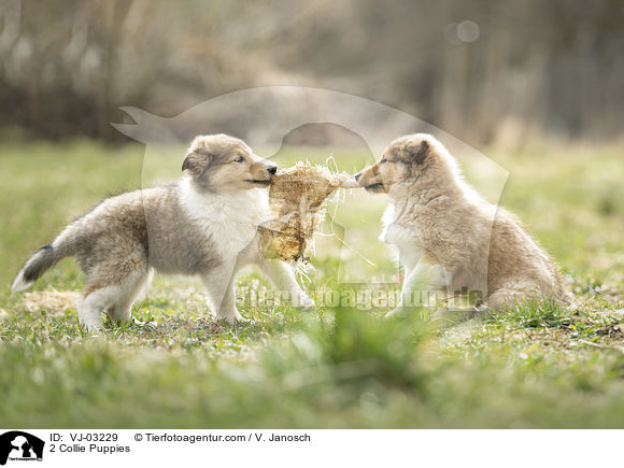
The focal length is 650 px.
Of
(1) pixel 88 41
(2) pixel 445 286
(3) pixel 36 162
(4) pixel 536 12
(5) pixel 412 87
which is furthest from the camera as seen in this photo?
(5) pixel 412 87

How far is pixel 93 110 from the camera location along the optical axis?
1801 cm

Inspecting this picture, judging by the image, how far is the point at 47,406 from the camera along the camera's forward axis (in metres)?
3.22

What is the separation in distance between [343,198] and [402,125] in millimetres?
5915

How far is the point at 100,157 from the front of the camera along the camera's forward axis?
1475 centimetres

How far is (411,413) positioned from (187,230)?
275cm

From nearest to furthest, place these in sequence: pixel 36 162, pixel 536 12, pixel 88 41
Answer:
pixel 36 162
pixel 88 41
pixel 536 12

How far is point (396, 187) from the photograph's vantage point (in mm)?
5206

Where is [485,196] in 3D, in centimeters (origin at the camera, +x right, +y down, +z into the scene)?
(164, -36, 614)

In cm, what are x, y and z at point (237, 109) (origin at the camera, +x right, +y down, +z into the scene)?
(-175, -292, 1521)

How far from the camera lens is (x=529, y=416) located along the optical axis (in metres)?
3.02

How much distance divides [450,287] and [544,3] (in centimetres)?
2096

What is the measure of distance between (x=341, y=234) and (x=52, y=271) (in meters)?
3.55

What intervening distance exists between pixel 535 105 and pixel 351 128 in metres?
14.6

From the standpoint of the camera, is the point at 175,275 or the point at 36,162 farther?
the point at 36,162

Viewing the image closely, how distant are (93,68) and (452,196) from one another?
15.0 metres

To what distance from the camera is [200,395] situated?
315 cm

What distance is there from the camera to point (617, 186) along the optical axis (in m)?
12.0

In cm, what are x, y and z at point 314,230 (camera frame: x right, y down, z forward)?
(2, -3, 520)

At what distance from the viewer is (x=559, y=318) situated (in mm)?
4739

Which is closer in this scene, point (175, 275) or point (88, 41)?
point (175, 275)

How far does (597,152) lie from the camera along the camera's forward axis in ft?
56.5

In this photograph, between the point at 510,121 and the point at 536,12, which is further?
the point at 536,12
